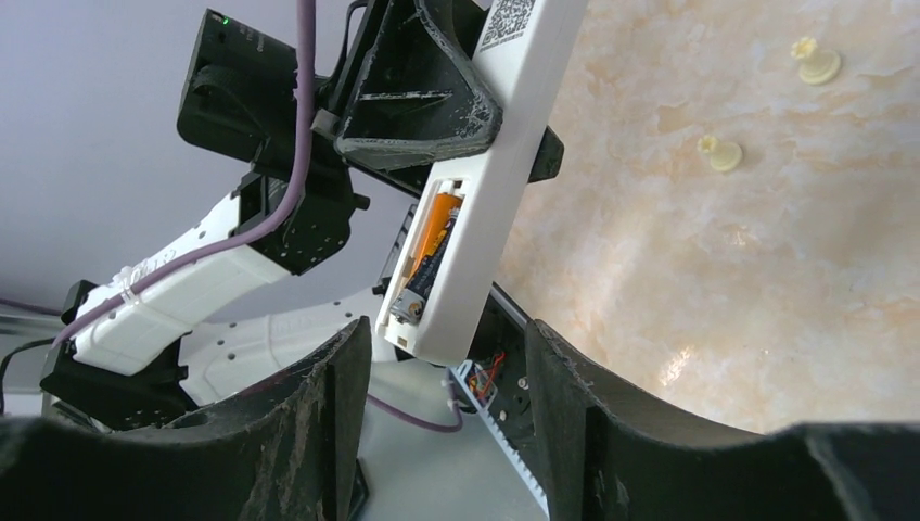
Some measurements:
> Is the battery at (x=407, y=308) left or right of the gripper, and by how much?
Left: 0.014m.
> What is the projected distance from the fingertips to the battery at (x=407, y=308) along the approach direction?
About 0.009m.
